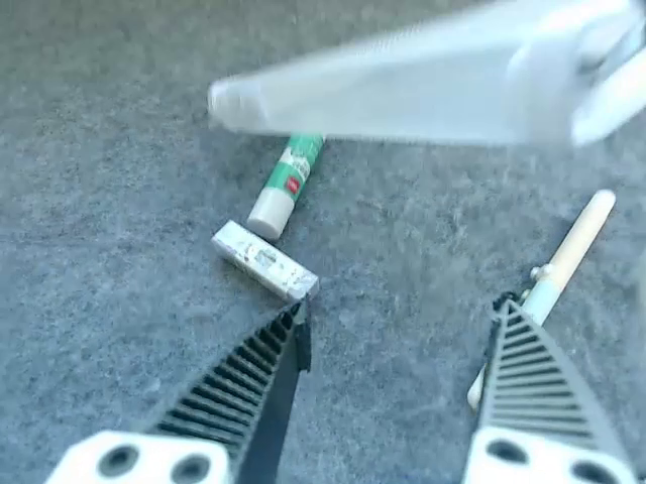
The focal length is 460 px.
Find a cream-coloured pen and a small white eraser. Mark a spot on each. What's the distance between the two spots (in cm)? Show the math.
Cream-coloured pen: pixel (565, 257), depth: about 23.9 cm
Small white eraser: pixel (264, 260), depth: about 24.0 cm
Difference across the image: about 15.7 cm
Depth difference = 24.0 - 23.9 = 0.1 cm
Distance = sqrt(difference across the image^2 + depth difference^2) = sqrt(15.7^2 + 0.1^2) = 15.7 cm
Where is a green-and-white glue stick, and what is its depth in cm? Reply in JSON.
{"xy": [285, 186], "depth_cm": 25.8}
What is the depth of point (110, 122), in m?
0.305
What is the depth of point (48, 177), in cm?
28.3
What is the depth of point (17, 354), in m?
0.228
